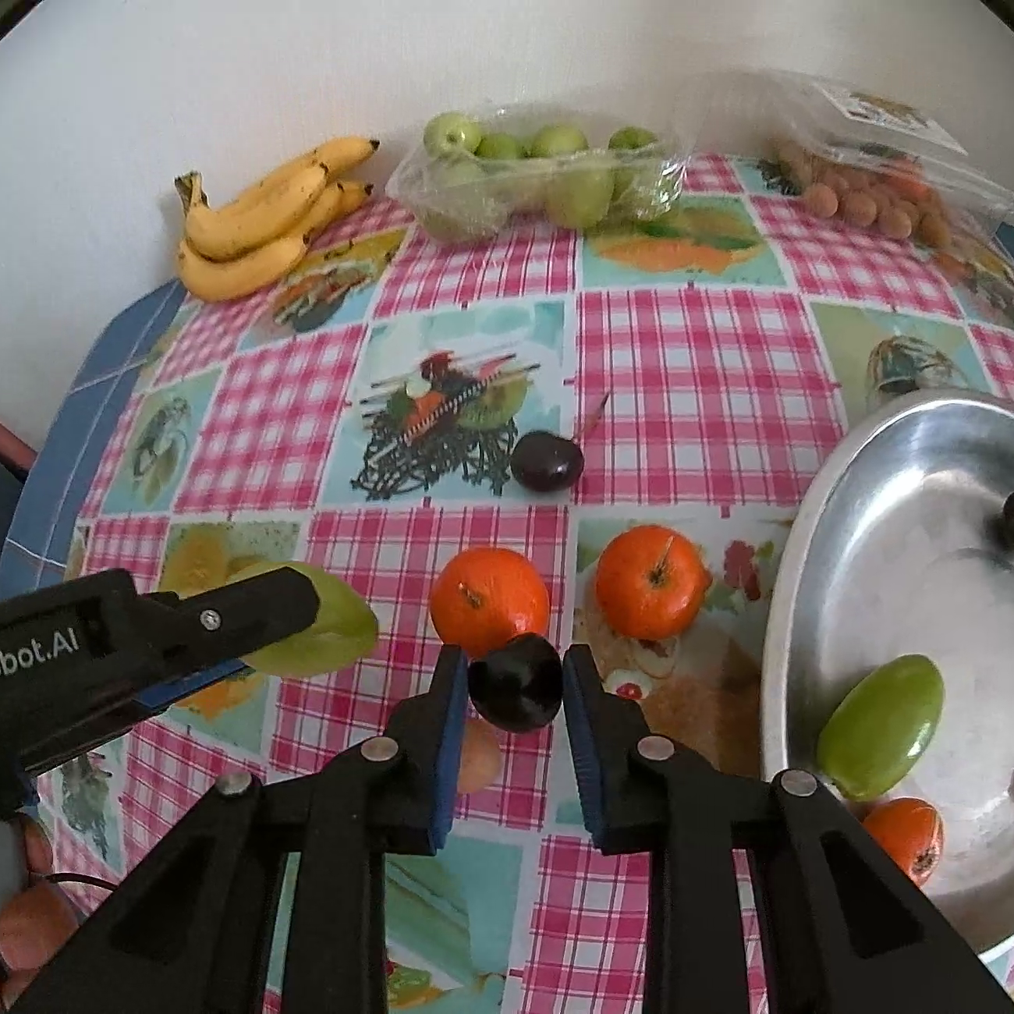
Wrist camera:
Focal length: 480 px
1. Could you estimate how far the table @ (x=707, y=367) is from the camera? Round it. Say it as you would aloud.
twenty centimetres
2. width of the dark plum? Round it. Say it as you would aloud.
three centimetres
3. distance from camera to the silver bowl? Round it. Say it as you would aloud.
fifteen centimetres
